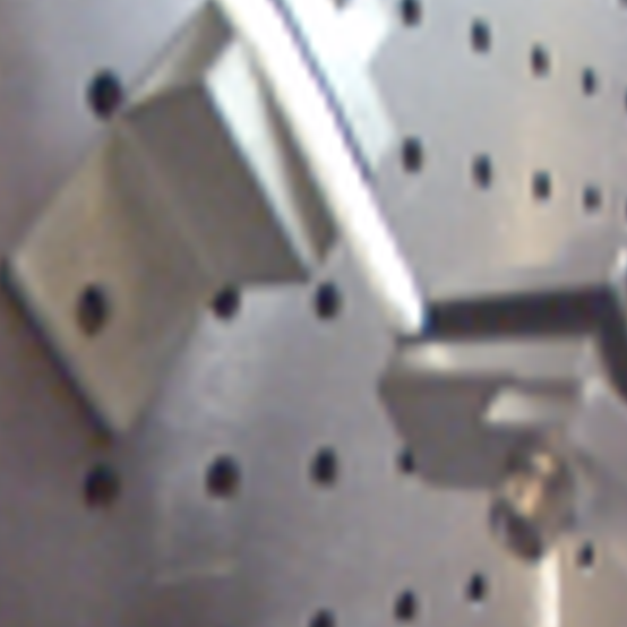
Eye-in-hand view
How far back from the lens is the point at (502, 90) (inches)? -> 8.5
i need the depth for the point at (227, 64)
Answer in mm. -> 129
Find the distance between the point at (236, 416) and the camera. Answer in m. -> 0.163
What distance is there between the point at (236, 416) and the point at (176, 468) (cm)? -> 1.4
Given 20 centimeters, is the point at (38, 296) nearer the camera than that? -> Yes
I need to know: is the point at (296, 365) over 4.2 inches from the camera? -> Yes
